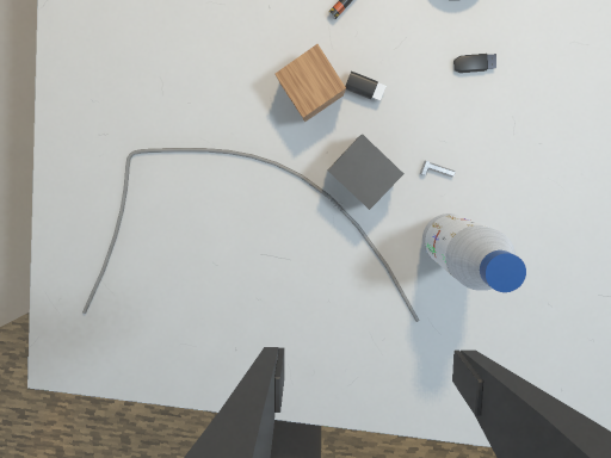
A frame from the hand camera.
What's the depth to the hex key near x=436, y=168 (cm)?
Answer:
47.1 cm.
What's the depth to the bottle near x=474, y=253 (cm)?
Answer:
35.9 cm.
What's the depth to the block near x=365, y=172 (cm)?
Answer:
42.8 cm.
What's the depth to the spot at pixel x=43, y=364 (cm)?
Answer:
52.6 cm.
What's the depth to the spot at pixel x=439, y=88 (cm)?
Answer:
46.6 cm.
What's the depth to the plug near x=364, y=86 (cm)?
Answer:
45.4 cm.
